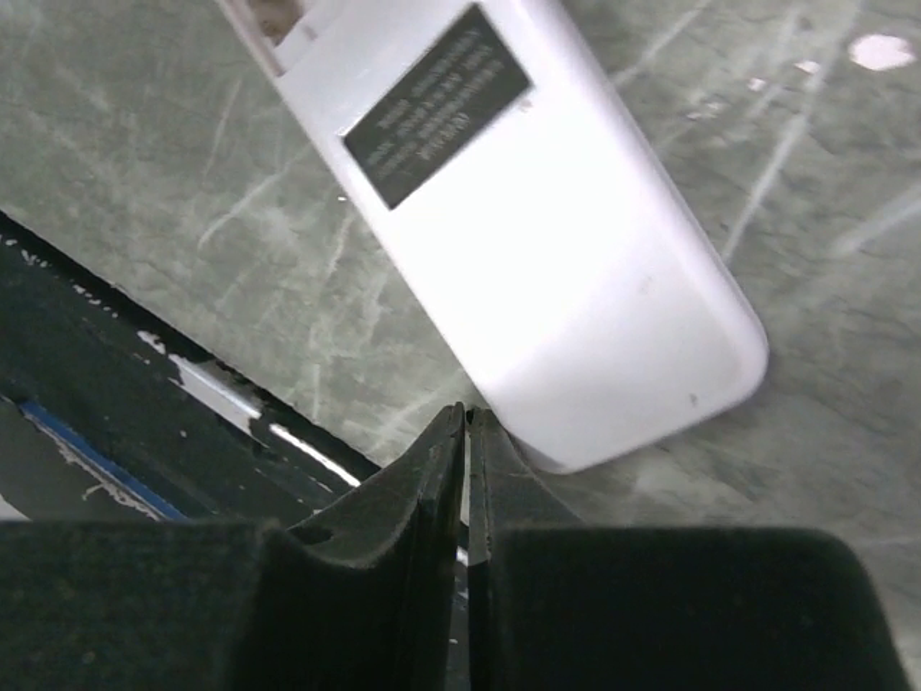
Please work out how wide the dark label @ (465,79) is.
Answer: 0.7 in
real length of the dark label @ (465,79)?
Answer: 1.4 in
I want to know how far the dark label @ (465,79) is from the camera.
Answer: 4.3 in
